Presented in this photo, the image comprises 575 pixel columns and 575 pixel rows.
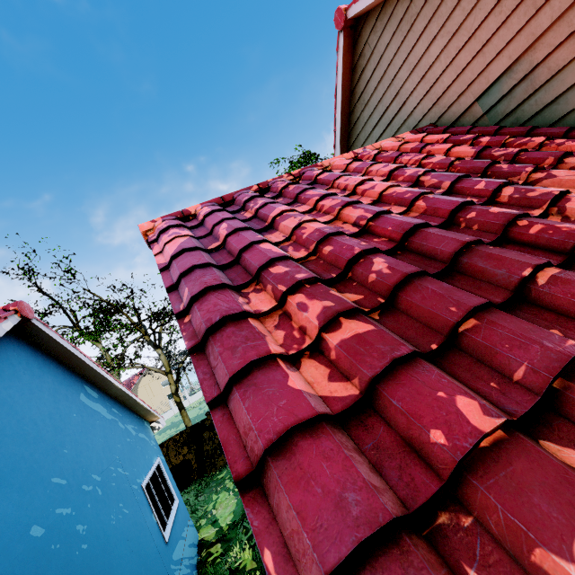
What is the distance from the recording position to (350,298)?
188 centimetres

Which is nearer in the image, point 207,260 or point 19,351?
point 207,260

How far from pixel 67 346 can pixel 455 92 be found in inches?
333

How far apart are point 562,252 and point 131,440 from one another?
897cm

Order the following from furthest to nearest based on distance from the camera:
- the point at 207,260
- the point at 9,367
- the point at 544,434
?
the point at 9,367 > the point at 207,260 > the point at 544,434

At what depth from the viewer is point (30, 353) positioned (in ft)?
16.5

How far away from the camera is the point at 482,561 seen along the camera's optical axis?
0.85 m

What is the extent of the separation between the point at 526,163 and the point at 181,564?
10.1 metres

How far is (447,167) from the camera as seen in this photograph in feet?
11.1

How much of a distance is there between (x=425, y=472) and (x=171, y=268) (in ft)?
7.97

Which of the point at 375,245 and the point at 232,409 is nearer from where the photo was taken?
the point at 232,409

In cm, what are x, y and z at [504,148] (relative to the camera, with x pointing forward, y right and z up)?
(339, 256, 164)

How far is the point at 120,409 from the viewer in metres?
7.61

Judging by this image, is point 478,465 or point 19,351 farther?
point 19,351

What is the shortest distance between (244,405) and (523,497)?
1.02 m

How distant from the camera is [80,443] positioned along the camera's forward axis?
17.1 ft

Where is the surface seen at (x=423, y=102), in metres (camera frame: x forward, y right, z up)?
(5.27, 2.49, 3.38)

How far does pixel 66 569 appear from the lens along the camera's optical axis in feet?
12.1

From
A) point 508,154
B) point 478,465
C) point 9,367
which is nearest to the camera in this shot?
point 478,465

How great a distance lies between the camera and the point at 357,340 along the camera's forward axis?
1.48 meters

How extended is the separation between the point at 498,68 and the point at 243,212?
4211 millimetres

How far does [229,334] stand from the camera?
170 centimetres

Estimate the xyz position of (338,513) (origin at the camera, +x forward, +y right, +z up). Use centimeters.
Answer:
(91, 16, -71)
